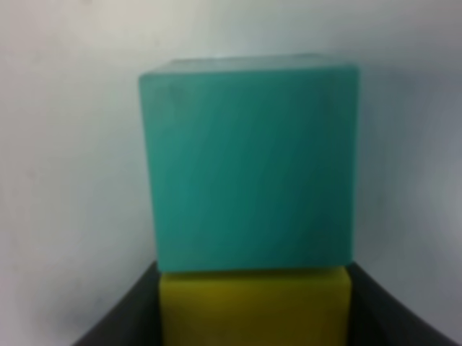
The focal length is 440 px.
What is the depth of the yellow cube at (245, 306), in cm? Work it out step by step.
True size ~ 4.5 cm
Edges: (160, 306), (349, 306)
Size in pixels = 349 - 160 = 189 px
Distance from the camera = focal length * true size / size in pixels = 440 * 4.5 / 189 = 10.5 cm
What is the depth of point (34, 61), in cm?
11.6
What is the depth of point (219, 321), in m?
0.105
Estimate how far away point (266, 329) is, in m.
0.105
